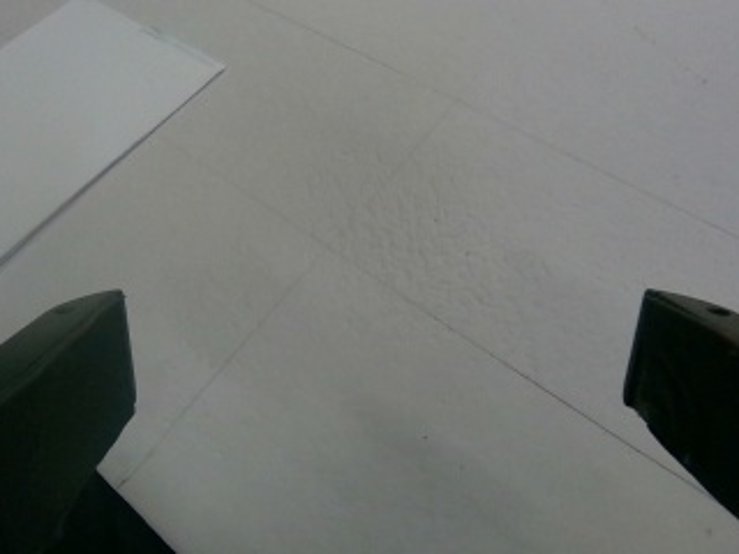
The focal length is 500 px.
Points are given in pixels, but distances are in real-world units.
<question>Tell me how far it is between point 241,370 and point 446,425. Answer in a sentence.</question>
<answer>The distance is about 70 millimetres.</answer>
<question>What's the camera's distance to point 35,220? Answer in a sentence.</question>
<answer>Point 35,220 sits about 194 millimetres away.</answer>
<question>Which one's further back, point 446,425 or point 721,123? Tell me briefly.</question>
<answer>Looks like point 721,123.</answer>
